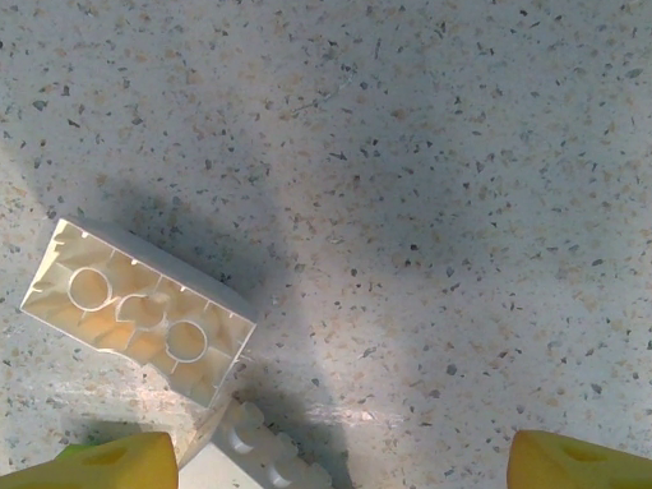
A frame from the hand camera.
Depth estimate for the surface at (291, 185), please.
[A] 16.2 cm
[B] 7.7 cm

[A]

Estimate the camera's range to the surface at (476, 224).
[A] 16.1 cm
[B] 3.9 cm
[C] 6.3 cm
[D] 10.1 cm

[A]

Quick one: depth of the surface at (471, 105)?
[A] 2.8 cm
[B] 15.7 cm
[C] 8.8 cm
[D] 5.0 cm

[B]

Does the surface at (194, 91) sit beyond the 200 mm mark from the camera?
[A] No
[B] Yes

[A]

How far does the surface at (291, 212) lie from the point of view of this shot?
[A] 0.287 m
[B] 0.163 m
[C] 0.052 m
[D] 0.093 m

[B]

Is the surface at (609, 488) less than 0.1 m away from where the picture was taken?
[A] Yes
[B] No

[A]

